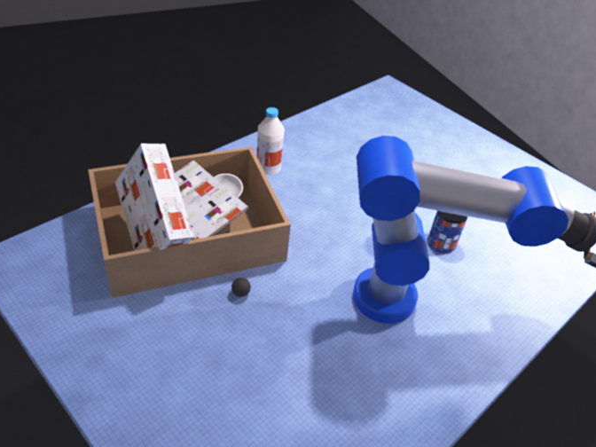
true distance the surface at (263, 187) to the bottle at (270, 143) - 0.17 m
the can at (446, 231) depth value - 1.37 m
d(the can at (446, 231), the ball at (240, 286)) - 0.51 m
the surface at (213, 207) z distance from camera - 1.31 m
more distant: the ball at (240, 286) or the bottle at (270, 143) - the bottle
